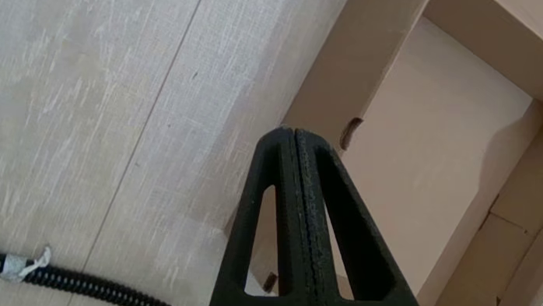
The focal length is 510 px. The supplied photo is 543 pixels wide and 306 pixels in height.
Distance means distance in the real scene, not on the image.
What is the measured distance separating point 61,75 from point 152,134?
10.1 centimetres

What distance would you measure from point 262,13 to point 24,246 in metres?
0.33

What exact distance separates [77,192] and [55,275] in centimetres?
8.4

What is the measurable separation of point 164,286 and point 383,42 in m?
0.34

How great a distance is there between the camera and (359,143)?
0.57m

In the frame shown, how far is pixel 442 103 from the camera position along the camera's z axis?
1.967 ft

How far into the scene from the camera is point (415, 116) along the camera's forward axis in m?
0.59

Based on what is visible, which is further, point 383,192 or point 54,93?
point 383,192

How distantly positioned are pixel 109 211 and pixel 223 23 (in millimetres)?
221

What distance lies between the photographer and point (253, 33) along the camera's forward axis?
1.680ft

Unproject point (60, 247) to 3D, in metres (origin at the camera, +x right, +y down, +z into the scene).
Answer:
(-0.215, 0.095, 0.501)

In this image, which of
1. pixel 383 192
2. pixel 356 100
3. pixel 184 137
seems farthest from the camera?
pixel 383 192

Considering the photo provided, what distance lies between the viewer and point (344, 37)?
508mm

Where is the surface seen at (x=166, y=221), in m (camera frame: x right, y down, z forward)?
(-0.113, 0.073, 0.533)

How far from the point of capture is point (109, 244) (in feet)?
1.70

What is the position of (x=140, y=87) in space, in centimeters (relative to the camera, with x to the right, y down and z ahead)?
(-12.9, -6.4, 48.9)

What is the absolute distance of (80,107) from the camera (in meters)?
0.47

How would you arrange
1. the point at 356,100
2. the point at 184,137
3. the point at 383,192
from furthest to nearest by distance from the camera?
the point at 383,192 > the point at 184,137 > the point at 356,100

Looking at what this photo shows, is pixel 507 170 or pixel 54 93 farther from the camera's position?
pixel 507 170

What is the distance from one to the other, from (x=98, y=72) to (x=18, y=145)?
101mm

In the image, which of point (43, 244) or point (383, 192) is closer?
point (43, 244)

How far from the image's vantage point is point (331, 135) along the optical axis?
45.6cm

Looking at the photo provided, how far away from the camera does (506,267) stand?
0.62 meters
